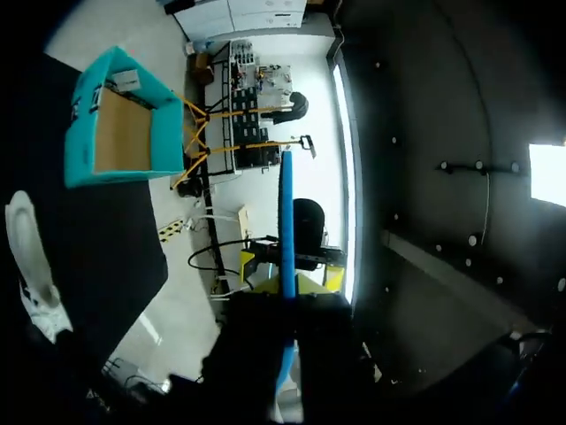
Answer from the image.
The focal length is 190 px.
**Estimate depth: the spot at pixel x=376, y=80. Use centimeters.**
The estimated depth of the spot at pixel x=376, y=80 from the camera is 259.5 centimeters.

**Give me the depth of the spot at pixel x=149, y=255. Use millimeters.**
The distance from the camera to the spot at pixel x=149, y=255 is 499 millimeters.

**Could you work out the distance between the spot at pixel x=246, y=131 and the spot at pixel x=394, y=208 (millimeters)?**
Measured point to point, the spot at pixel x=246, y=131 and the spot at pixel x=394, y=208 are 2884 millimeters apart.

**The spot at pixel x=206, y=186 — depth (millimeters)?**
The camera is separated from the spot at pixel x=206, y=186 by 2905 millimeters.

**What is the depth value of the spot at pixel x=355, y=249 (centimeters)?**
The spot at pixel x=355, y=249 lies at roughly 300.1 centimeters from the camera.

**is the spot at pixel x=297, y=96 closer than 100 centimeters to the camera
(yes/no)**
no

